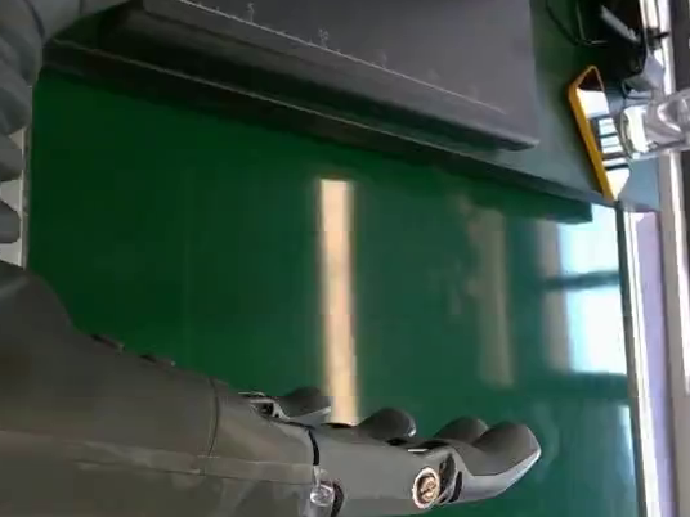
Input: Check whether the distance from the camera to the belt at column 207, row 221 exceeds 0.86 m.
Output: Nope.
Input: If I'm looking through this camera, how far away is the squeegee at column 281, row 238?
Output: No squeegee in view.
